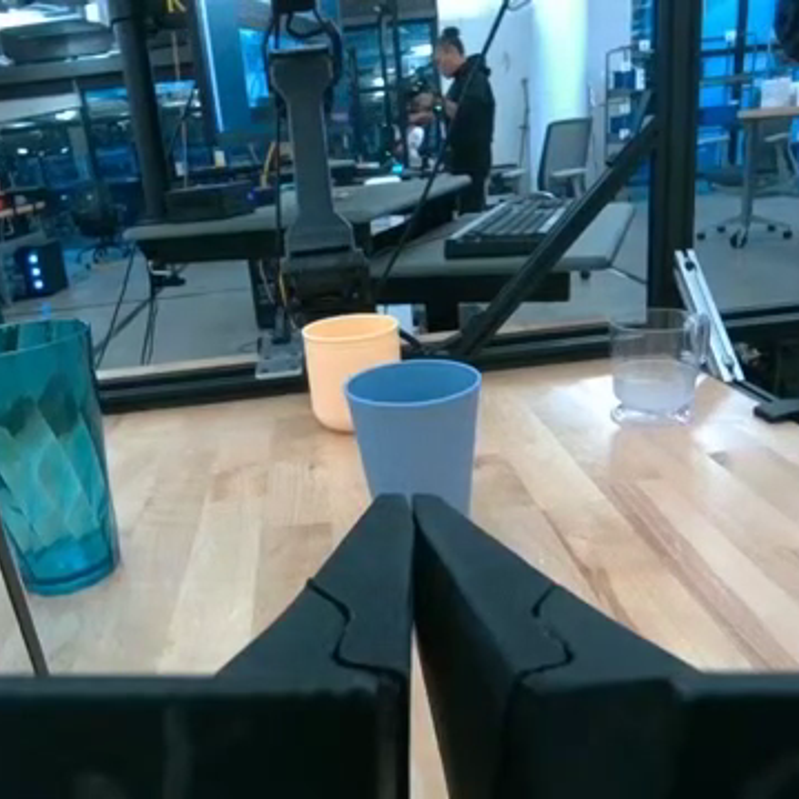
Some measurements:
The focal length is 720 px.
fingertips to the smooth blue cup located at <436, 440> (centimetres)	30
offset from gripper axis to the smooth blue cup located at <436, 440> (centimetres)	4 right and 10 down
